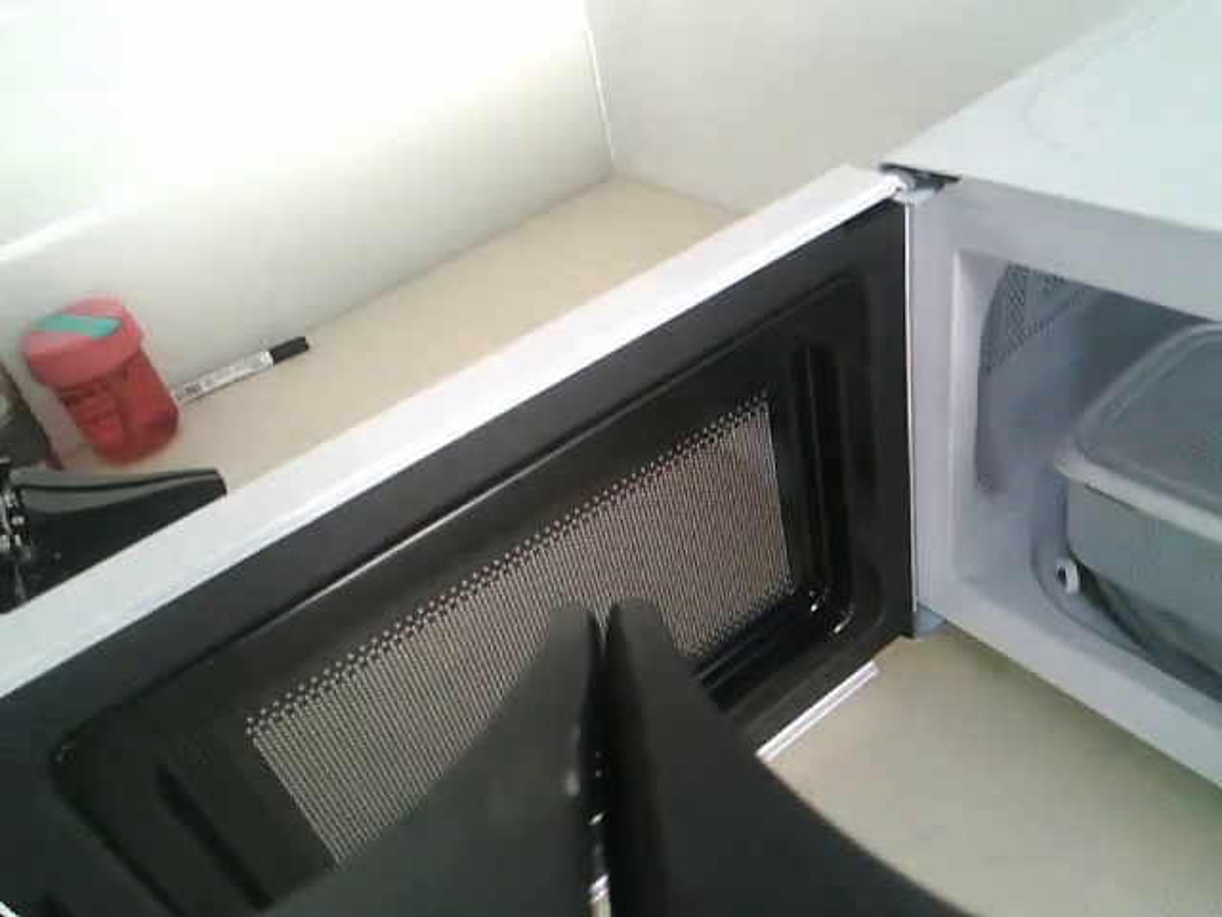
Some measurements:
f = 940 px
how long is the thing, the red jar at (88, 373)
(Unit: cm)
approximately 13.6 cm
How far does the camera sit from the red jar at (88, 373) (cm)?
approximately 76.1 cm
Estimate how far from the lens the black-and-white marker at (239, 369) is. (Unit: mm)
approximately 906 mm
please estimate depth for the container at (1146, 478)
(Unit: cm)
approximately 38.5 cm
